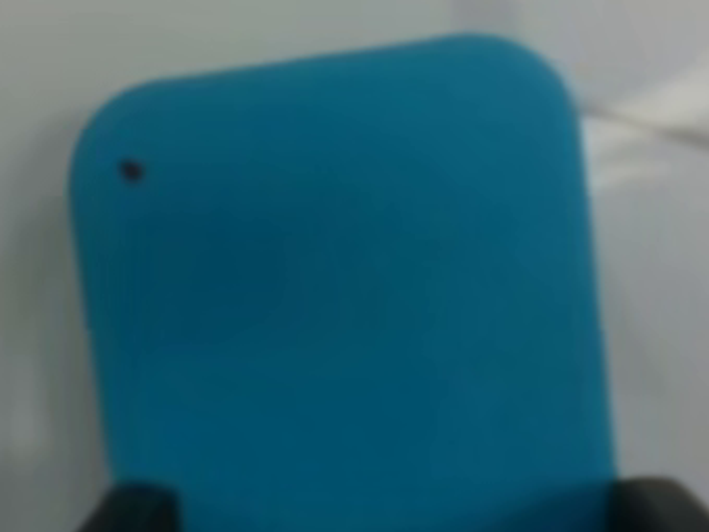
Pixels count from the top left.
camera to point [390, 78] distance pls Approx. 118 mm.
Please tell me the depth of point [46, 57] as seen from the camera. Approx. 141 mm.
Distance from point [242, 418] to point [134, 493]? Approx. 13 mm.
What's the distance between point [90, 266] and point [46, 57]? Approx. 34 mm.
Point [272, 468] is how far from point [390, 78]? Approx. 38 mm.
Can you tell how far point [201, 409] is from the camera? Approx. 117 mm.
How much distance separates the camera from point [134, 493]? Approx. 119 mm.
